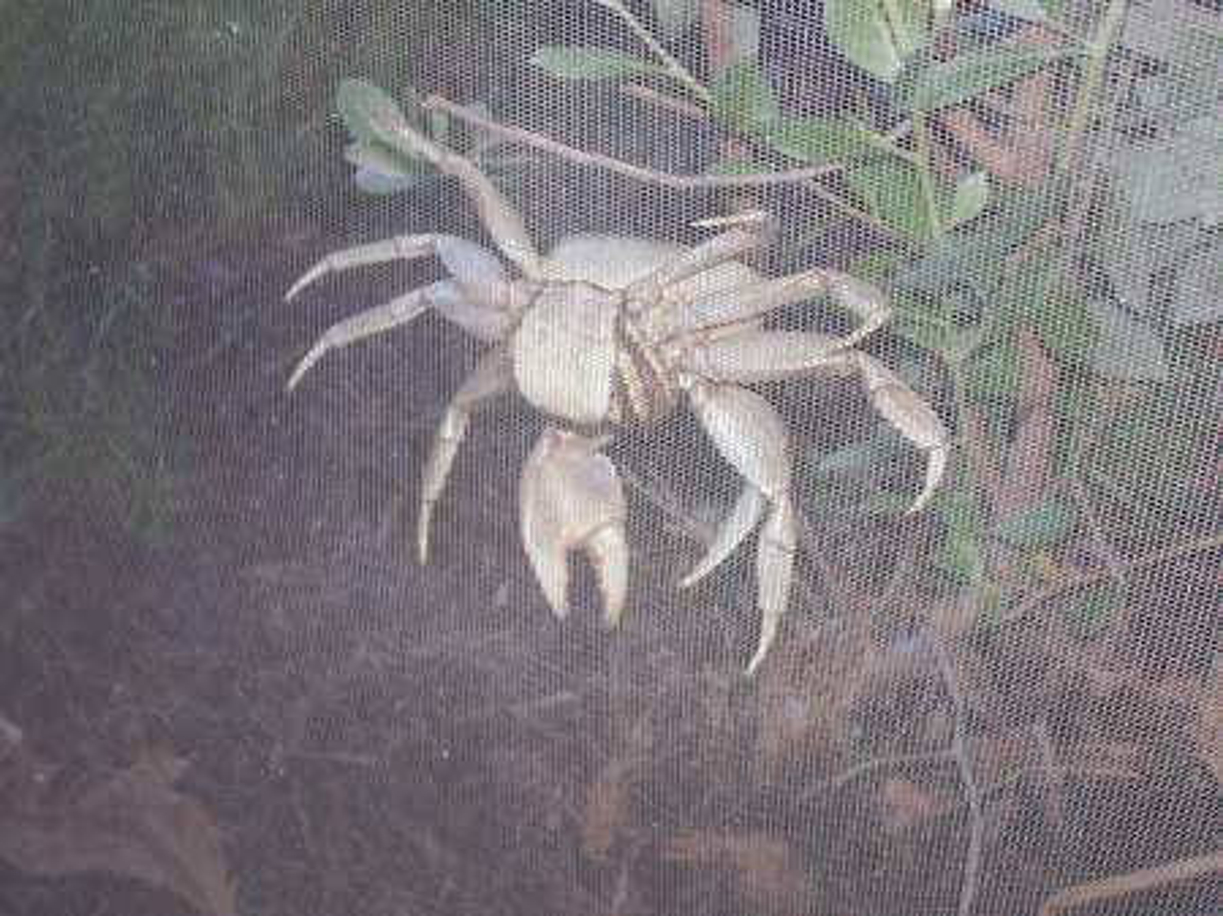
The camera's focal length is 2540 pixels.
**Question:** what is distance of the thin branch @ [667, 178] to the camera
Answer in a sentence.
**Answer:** It's 19.4 in away.

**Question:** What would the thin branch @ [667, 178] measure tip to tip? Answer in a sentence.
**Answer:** It's about 3.8 in long.

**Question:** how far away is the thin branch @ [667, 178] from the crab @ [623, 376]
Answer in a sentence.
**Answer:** My estimate is 1.7 in.

